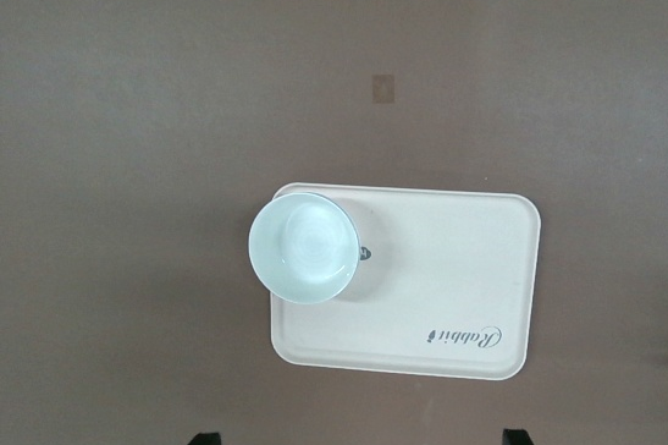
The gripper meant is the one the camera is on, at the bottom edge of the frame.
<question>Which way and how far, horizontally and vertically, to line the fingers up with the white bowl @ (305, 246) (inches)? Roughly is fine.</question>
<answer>About 4 inches to the left and 2 inches up.</answer>
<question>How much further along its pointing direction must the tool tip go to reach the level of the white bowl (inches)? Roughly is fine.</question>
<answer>About 15 inches, forward only.</answer>
